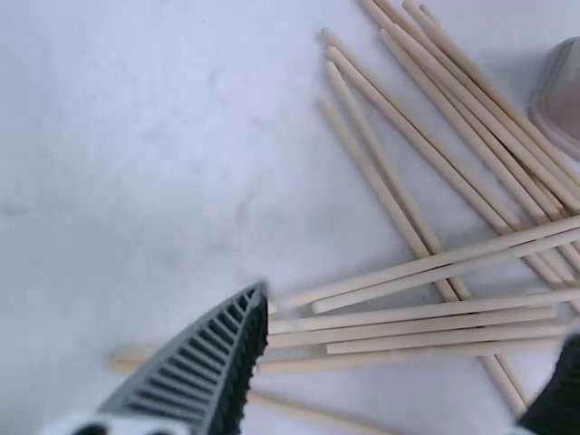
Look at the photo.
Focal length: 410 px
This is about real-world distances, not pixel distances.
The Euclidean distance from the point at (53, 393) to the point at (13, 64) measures 14 cm.
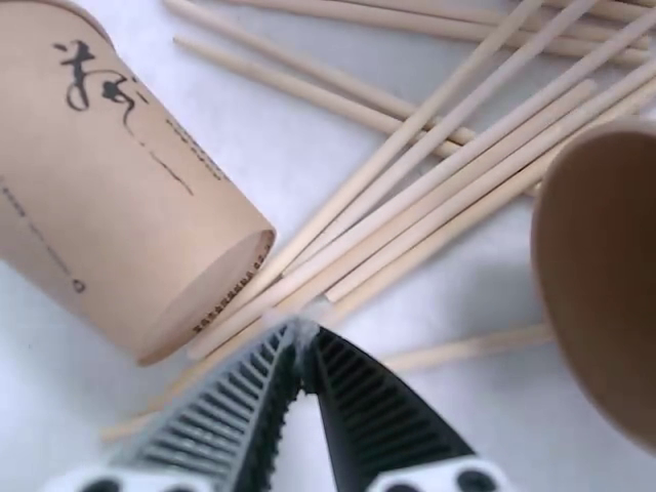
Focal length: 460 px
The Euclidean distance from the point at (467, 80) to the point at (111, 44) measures 11 cm.
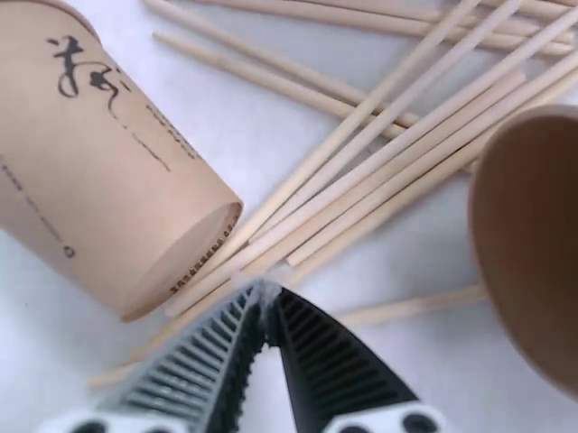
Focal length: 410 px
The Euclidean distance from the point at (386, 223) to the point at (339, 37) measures 8 cm.
